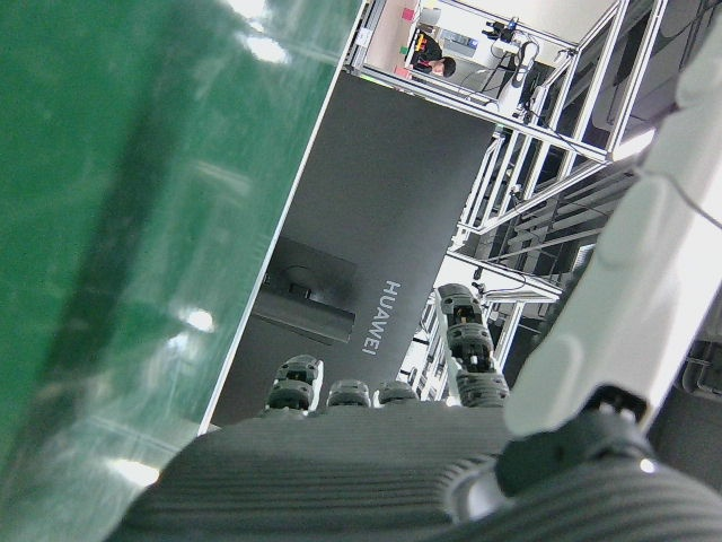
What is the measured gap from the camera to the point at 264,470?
0.082 m

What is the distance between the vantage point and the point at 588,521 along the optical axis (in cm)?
6.0

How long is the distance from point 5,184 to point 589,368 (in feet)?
0.267

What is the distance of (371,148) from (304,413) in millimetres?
497

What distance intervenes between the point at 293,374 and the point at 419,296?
480mm

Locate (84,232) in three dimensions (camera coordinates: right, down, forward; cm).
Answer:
(-4.8, -0.7, 9.1)

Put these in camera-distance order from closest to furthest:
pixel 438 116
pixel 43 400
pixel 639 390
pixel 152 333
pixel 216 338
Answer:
pixel 639 390 → pixel 43 400 → pixel 152 333 → pixel 216 338 → pixel 438 116

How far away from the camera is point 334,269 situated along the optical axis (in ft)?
2.165

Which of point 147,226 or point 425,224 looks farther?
point 425,224

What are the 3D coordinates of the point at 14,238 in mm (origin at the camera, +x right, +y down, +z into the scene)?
(-49, -5, 73)

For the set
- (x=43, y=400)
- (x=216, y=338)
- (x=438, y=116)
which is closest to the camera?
(x=43, y=400)

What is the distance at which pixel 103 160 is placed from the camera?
0.287ft

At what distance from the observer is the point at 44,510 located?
0.383ft

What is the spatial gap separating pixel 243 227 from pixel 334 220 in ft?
1.461

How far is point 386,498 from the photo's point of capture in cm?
7.6

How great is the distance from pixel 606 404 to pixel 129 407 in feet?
0.416

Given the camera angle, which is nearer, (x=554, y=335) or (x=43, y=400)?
(x=554, y=335)

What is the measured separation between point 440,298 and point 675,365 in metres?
0.147

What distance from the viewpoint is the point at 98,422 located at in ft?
0.427

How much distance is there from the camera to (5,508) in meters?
0.099

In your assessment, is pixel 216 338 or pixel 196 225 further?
pixel 216 338

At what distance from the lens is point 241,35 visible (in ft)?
0.414

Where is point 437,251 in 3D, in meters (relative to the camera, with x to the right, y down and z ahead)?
(0.090, -0.029, 0.634)
